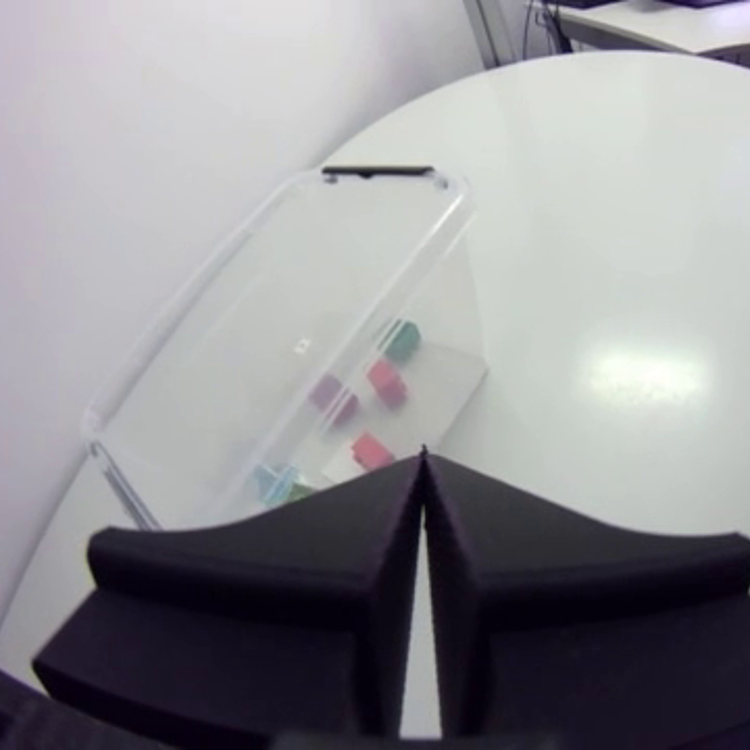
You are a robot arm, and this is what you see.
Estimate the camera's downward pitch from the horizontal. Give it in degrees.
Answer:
47
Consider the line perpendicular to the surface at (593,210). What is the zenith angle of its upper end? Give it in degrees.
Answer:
0
